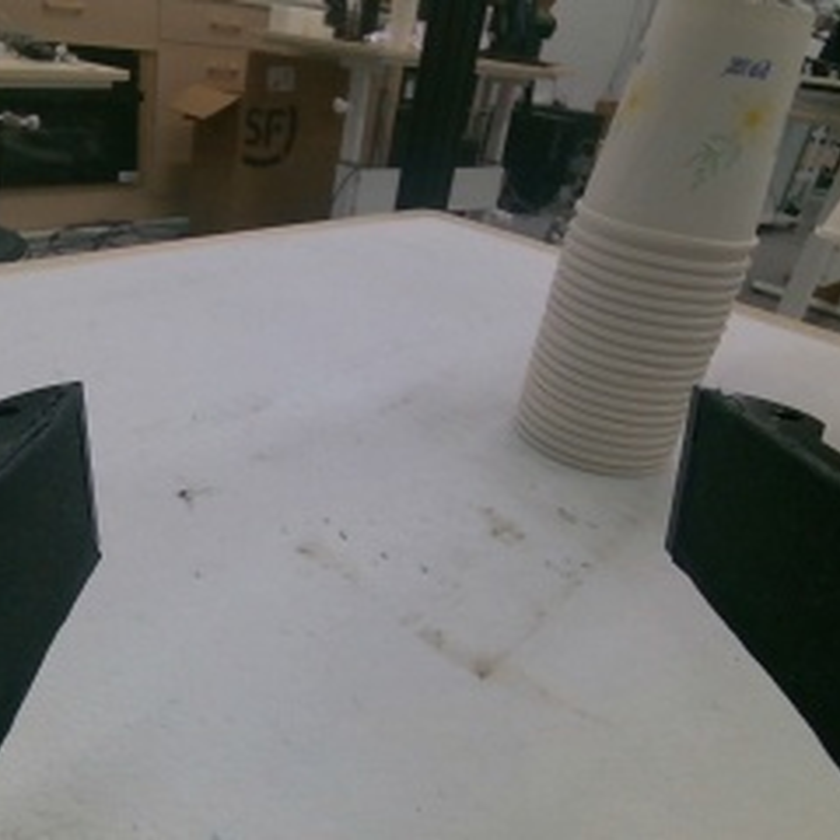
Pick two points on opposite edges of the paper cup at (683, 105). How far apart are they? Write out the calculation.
Physical span ≈ 5.5 cm
Endpoints: (626, 89), (777, 133)
Span in pixels = √((777 - 626)² + (133 - 89)²) = 157 px
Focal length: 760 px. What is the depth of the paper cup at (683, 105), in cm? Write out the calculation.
Distance from the camera = focal length · physical span / span in pixels = 760 · 5.5 / 157 = 26.6 cm
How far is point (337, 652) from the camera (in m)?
0.215
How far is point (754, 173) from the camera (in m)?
0.274
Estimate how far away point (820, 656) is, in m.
0.075
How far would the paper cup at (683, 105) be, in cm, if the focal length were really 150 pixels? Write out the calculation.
Distance from the camera = focal length · physical span / span in pixels = 150 · 5.5 / 157 = 5.3 cm
